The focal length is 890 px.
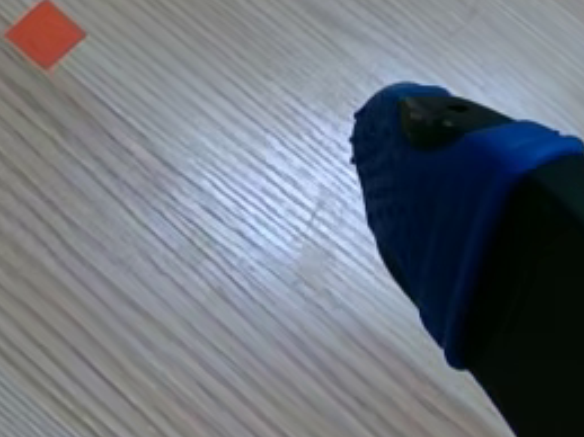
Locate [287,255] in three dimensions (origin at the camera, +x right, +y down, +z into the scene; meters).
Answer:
(-0.002, 0.012, 0.295)

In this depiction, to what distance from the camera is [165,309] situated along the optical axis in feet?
0.909

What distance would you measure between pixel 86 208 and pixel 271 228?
2.40 inches

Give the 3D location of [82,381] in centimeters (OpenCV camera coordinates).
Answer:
(-6.2, 4.8, 26.3)

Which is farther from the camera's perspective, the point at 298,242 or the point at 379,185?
the point at 298,242

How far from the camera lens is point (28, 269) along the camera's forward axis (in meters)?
0.264

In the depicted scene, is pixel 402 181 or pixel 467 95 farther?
pixel 467 95

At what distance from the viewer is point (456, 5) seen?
1.124 ft

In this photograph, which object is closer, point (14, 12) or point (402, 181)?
point (402, 181)

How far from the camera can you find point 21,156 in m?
0.271

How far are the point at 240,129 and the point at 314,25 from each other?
51 millimetres

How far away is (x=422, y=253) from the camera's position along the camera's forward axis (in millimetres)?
110

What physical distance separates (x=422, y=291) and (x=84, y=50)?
0.670 feet

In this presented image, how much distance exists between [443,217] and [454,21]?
0.822 feet

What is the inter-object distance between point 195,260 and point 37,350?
2.23 inches

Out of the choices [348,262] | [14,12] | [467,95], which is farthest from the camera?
[467,95]

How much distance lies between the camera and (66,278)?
0.268m

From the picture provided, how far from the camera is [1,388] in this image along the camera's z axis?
0.833ft

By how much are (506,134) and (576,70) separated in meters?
0.271

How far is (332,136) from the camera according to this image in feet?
1.021

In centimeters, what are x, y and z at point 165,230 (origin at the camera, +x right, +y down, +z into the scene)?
(-4.0, 0.4, 28.3)

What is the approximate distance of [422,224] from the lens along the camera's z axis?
0.357ft

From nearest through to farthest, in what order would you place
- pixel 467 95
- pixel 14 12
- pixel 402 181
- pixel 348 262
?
pixel 402 181
pixel 14 12
pixel 348 262
pixel 467 95
